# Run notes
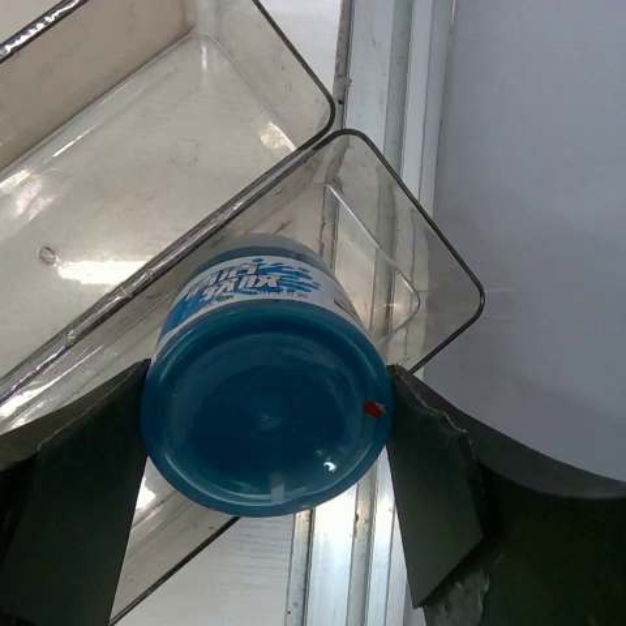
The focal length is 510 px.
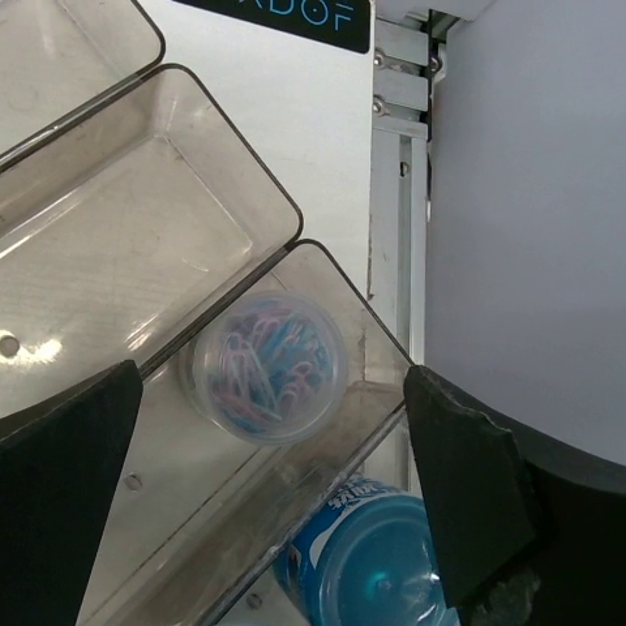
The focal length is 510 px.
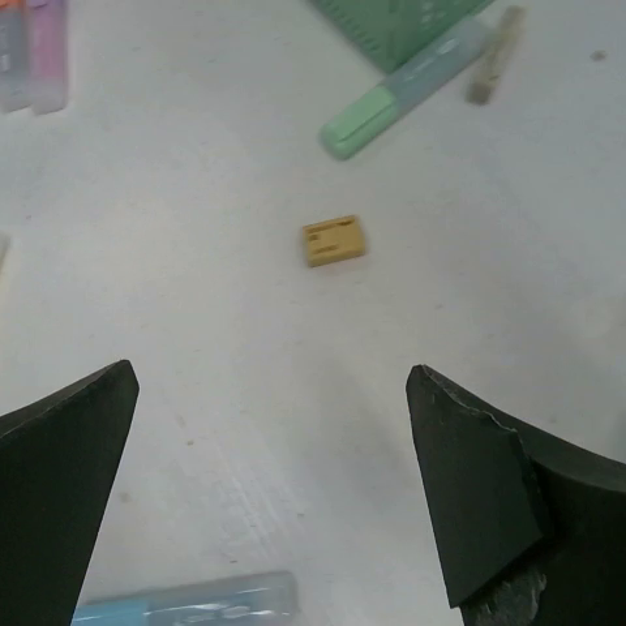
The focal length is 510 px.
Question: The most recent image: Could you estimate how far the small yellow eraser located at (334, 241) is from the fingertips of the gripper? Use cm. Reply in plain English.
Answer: From the fingertips, the distance to the small yellow eraser located at (334, 241) comes to 15.3 centimeters.

